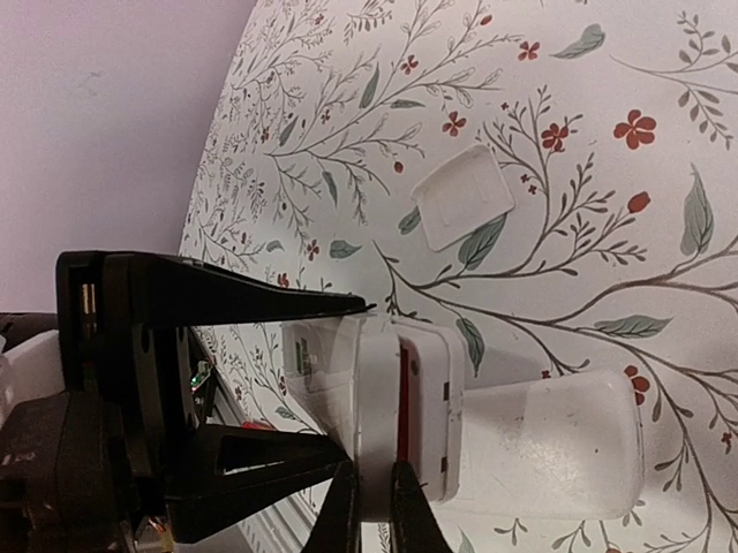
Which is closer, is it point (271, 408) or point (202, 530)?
point (202, 530)

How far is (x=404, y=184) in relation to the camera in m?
0.212

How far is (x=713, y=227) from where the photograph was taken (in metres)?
0.097

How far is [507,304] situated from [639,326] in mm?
57

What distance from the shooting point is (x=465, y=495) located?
0.462 feet

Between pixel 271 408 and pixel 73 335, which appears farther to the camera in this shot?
pixel 271 408

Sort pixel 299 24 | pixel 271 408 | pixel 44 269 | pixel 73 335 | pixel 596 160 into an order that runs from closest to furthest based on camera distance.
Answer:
pixel 73 335 → pixel 596 160 → pixel 271 408 → pixel 299 24 → pixel 44 269

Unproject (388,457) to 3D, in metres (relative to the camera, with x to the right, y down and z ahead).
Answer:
(0.004, 0.044, 0.088)

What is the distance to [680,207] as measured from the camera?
107mm

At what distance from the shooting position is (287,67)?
0.352 m

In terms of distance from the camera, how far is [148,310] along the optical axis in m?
0.103

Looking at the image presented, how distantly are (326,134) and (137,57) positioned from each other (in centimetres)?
43.7

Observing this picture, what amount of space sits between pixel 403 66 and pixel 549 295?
0.548 ft

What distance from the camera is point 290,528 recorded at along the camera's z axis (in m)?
0.265

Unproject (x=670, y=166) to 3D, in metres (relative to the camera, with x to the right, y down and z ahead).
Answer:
(0.108, -0.039, 0.109)

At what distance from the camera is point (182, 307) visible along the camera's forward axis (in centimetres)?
11.0

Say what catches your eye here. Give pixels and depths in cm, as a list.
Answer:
- red battery (401, 399): 9.7 cm

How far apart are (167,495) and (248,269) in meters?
0.269
